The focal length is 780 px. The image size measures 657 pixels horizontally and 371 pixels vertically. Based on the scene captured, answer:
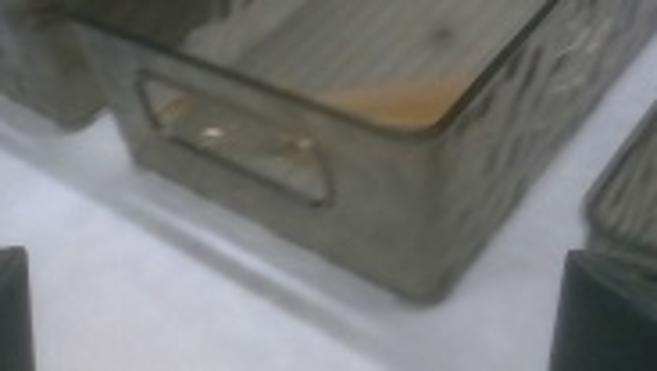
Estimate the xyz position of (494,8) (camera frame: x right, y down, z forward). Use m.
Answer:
(0.071, -0.077, 0.363)

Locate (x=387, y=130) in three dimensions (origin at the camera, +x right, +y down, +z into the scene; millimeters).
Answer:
(14, -14, 205)

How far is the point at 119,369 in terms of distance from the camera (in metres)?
0.253

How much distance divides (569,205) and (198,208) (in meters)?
0.135

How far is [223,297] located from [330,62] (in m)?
0.130

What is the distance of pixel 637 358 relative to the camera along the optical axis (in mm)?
86

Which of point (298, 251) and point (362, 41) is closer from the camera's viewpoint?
point (298, 251)

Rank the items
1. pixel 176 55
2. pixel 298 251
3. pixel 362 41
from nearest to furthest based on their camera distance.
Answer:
pixel 176 55 < pixel 298 251 < pixel 362 41

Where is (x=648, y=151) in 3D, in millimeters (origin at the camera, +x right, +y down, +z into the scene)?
(76, -8, 201)

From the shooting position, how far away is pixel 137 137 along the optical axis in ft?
1.003

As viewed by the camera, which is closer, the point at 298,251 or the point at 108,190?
the point at 298,251

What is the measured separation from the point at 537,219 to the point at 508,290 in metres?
0.032

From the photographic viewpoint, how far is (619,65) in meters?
0.313

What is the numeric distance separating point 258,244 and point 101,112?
0.390ft

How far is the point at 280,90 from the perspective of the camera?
222mm

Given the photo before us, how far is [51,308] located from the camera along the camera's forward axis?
0.901ft

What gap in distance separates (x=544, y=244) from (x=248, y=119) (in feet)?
0.355

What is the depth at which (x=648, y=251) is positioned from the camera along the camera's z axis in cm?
17.1

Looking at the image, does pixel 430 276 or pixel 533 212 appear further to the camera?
pixel 533 212

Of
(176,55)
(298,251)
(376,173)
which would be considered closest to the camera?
(376,173)

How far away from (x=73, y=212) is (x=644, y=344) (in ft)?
0.865

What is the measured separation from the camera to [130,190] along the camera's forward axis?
1.032 feet

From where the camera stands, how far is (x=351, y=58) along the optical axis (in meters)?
0.351
